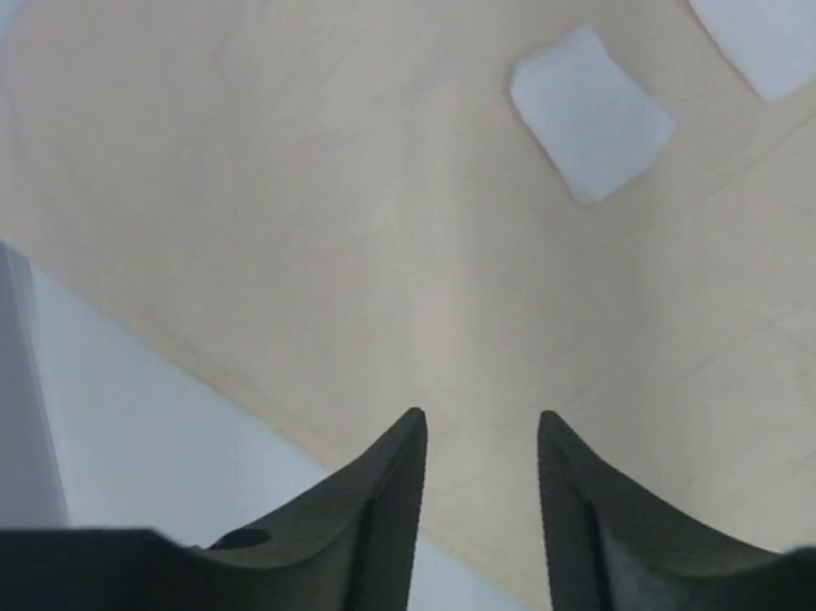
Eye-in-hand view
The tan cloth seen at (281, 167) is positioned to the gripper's left.
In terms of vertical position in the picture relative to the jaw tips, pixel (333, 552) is further down.
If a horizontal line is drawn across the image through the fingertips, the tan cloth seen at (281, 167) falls above it.
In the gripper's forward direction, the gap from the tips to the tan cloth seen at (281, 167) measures 18.3cm.
